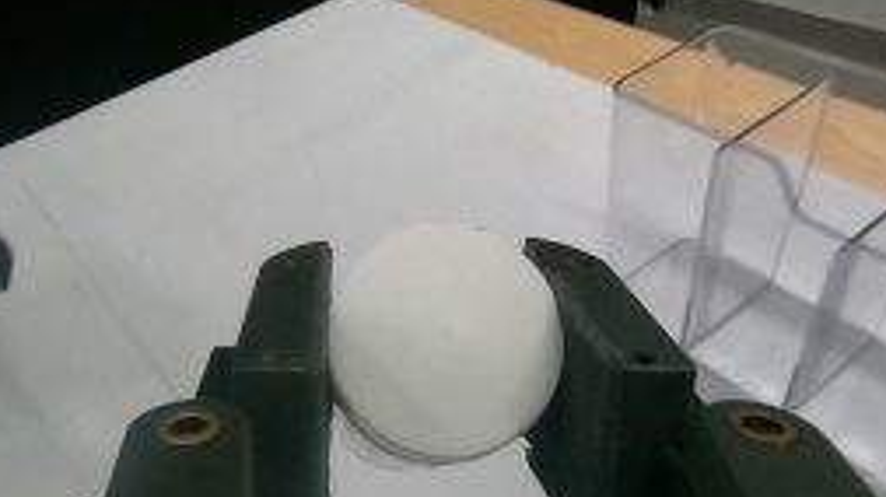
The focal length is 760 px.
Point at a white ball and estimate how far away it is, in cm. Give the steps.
Position in the image: (446, 327)
Endpoints: (446, 225), (446, 460)
Span in pixels = 460 − 225 = 235 px
Real span ≈ 2.7 cm
Depth = focal length × real span / span in pixels = 760 × 2.7 / 235 = 8.7 cm
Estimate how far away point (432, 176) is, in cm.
40.2
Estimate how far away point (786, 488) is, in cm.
6.2
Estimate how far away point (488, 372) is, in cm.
8.4
